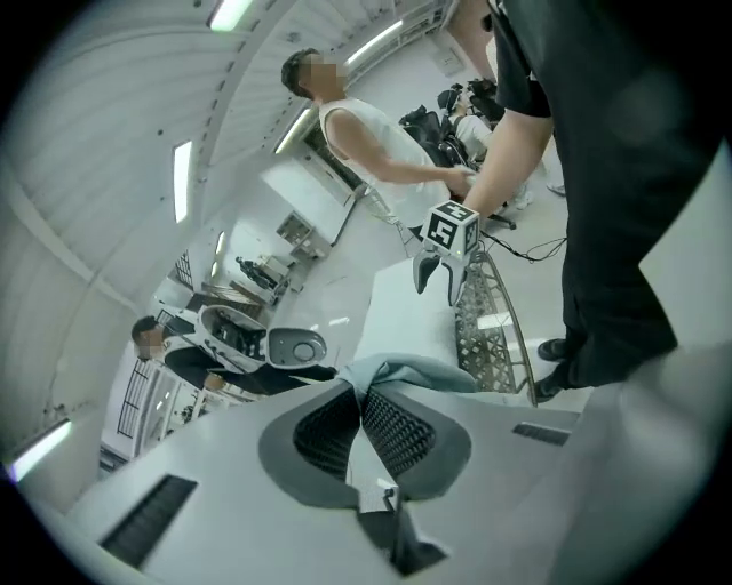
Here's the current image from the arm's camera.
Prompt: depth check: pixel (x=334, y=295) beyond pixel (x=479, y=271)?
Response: Yes

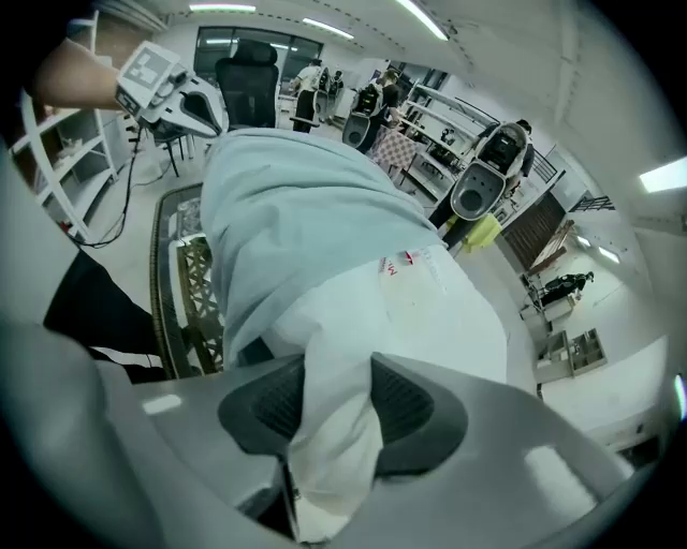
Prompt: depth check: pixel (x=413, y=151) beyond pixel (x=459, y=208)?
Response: Yes

